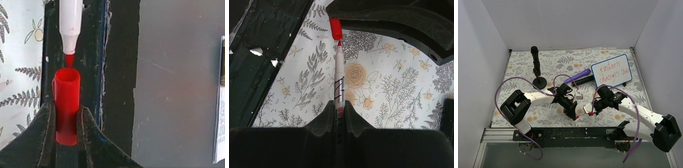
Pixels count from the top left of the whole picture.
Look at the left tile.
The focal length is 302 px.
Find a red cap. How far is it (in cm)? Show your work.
Pixel: (66, 90)
Edges: (56, 107), (79, 107)
Apparent span = 79 - 56 = 23 px
Real span ~ 1.0 cm
Distance from the camera = focal length * real span / apparent span = 302 * 1.0 / 23 = 13.1 cm
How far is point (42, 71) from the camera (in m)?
0.220
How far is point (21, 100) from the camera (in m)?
0.203
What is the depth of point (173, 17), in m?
0.355
